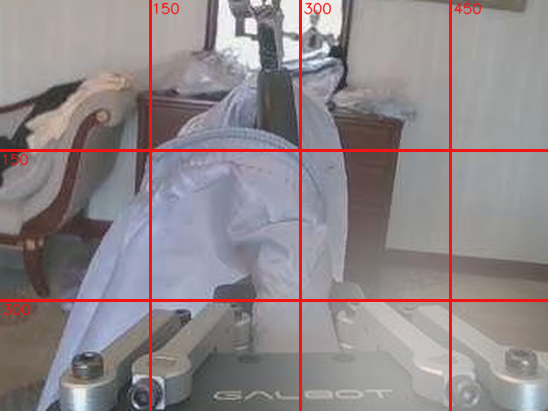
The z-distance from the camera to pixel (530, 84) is 329 centimetres.
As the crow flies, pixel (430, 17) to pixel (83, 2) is 175 centimetres.
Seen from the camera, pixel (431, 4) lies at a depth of 317 centimetres.
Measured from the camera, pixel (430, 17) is 319 centimetres away.
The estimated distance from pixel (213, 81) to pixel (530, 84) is 163 centimetres.
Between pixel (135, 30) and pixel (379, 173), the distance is 142 centimetres.
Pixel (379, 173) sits 294 centimetres from the camera.
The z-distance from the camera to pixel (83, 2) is 318 centimetres.
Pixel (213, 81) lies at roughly 286 centimetres from the camera.
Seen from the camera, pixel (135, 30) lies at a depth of 322 centimetres.
